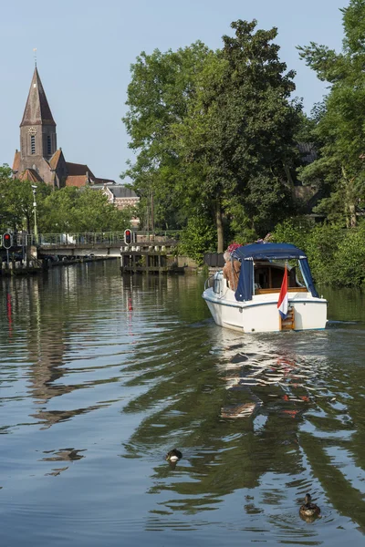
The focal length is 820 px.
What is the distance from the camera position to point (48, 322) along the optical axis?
28.8 metres

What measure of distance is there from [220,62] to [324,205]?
42.1ft

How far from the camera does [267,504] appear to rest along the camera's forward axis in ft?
25.5

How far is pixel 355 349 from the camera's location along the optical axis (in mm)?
17875

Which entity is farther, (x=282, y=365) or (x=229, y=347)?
(x=229, y=347)

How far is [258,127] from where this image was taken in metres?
51.8

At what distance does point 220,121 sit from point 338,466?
1807 inches

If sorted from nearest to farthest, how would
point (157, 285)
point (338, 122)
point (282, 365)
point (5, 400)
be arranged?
1. point (5, 400)
2. point (282, 365)
3. point (338, 122)
4. point (157, 285)

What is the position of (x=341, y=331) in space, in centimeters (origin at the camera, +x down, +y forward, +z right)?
(149, 2094, 409)

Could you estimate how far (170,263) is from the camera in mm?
72625

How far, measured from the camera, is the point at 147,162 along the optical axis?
237ft

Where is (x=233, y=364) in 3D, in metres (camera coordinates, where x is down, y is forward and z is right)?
(1.87, 16.80, 1.04)

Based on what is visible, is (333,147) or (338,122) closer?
(338,122)

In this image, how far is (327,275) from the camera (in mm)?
41594

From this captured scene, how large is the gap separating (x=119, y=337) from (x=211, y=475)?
13.9 metres

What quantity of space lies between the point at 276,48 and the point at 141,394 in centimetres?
4481

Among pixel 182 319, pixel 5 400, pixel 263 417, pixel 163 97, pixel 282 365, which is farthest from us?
pixel 163 97

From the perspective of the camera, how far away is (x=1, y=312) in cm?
3444

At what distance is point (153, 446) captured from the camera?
10.1m

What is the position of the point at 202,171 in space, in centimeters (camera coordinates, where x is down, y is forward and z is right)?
(-771, 6178, 149)

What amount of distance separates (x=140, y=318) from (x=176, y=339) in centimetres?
715

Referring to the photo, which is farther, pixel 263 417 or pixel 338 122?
pixel 338 122

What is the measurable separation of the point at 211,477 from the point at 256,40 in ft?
161
